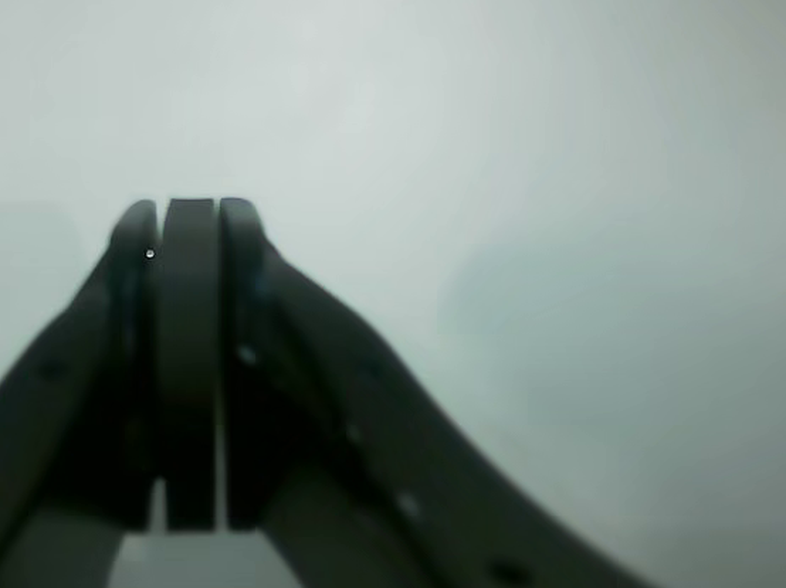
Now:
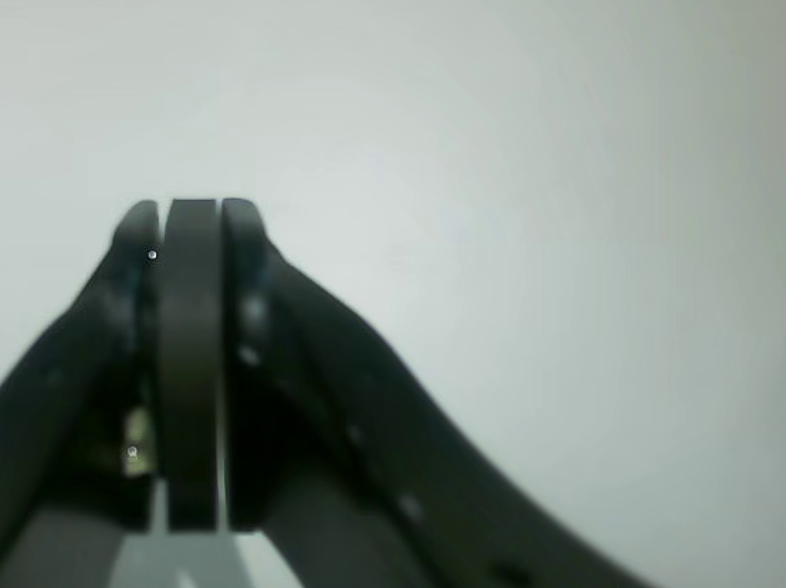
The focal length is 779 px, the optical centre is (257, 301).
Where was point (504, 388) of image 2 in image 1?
[554, 78]
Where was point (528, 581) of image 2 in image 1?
on the gripper
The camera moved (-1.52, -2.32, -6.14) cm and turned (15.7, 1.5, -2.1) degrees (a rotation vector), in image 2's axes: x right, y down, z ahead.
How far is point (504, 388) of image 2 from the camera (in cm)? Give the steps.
Match in image 1: (554, 78)
Lens distortion: small
With the camera's turn undone = (554, 78) rotated by (-15.7, -1.5, 2.1) degrees = (524, 308)
Shift in y = 308 - 388 = -80 px
Pixels from centre = 308 - 301 = 7 px
Depth = (focal length · move down - pixels from centre · move ahead) / shift = (779 · (-2.32) - 7 · (-6.14)) / (-80) = (-1807.28 - (-42.98)) / (-80) = -1764.3 / (-80) = 22.1 cm
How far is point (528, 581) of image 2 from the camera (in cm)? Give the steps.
Match in image 1: it moves with the camera, so can't triangulate
Depth ≈ 5.7 cm
